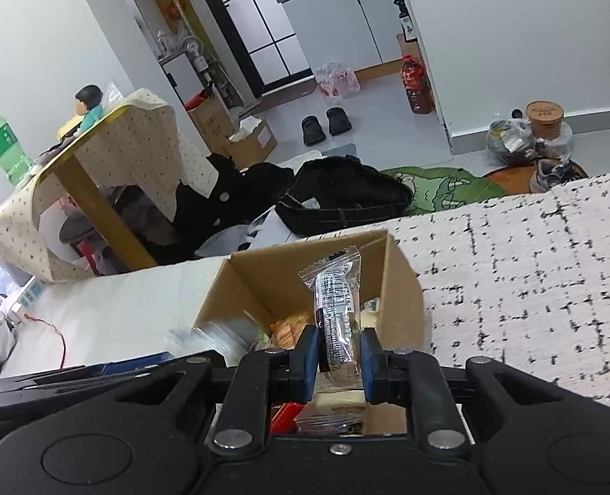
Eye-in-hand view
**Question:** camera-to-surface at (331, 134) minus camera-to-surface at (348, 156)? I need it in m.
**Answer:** 0.672

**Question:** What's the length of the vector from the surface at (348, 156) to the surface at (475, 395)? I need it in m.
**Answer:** 1.108

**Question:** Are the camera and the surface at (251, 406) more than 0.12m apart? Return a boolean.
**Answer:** false

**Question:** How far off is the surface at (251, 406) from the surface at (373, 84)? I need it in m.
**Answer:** 2.399

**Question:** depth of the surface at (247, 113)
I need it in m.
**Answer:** 2.868

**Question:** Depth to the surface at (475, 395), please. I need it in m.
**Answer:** 0.076

